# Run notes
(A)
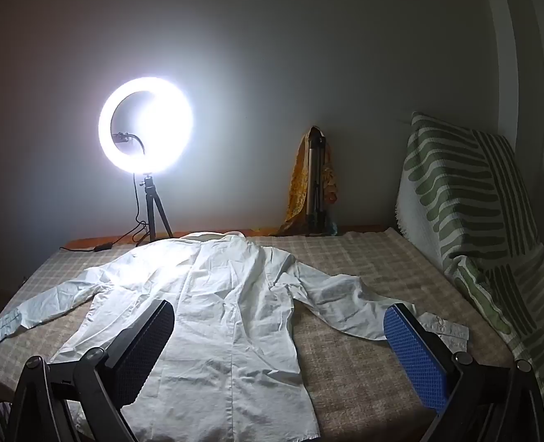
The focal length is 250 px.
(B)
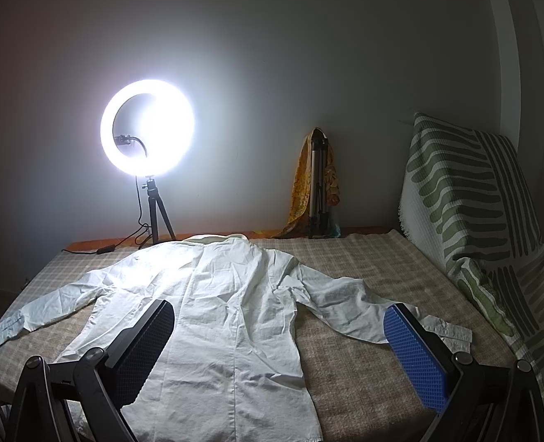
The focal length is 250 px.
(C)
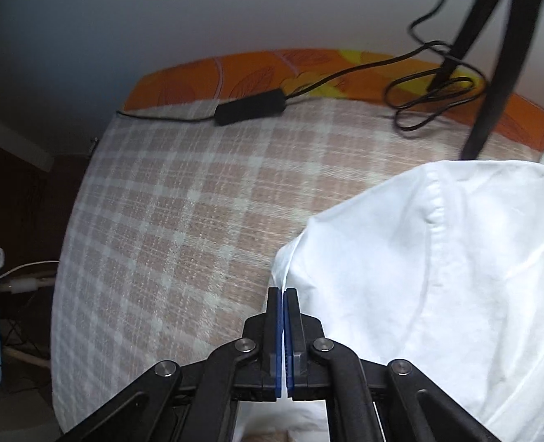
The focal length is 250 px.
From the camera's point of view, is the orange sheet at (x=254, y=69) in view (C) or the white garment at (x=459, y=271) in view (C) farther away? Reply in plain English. The orange sheet sits farther back.
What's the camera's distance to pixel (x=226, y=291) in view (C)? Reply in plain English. Around 174 mm.
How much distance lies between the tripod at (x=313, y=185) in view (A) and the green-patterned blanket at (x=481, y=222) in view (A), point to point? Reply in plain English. They're about 475 mm apart.
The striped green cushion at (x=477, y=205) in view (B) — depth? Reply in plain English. 498 mm or so.
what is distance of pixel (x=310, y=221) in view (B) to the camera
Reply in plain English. Close to 720 mm.
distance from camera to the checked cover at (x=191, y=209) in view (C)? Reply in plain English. Roughly 200 mm from the viewpoint.
